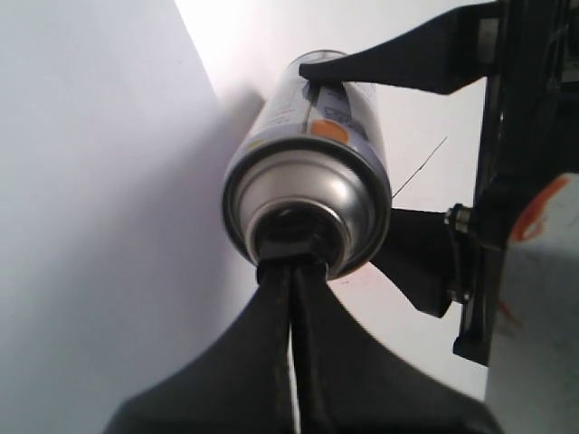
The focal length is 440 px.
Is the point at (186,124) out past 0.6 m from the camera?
nope
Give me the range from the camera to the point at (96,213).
around 0.203 m
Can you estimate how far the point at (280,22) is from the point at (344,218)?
around 0.191 m
